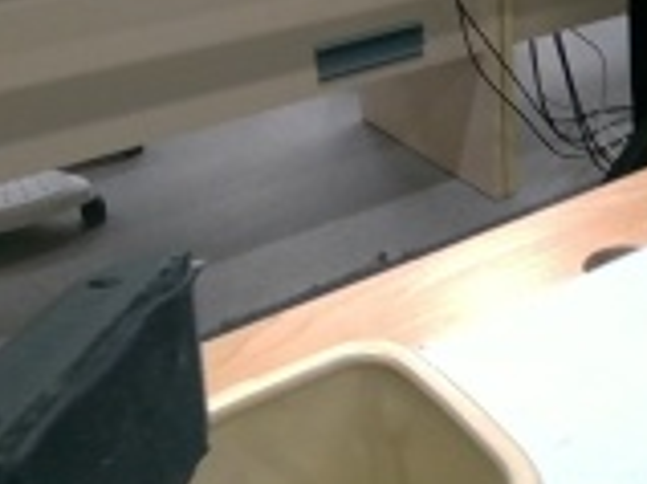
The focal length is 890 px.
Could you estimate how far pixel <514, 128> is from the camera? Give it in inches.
68.8 in.
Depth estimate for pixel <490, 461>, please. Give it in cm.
20.1 cm.
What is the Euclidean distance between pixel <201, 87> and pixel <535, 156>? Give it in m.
0.740 m.
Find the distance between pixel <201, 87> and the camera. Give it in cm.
144.2 cm.
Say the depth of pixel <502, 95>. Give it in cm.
169.7 cm.
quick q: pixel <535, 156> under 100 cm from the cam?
No.
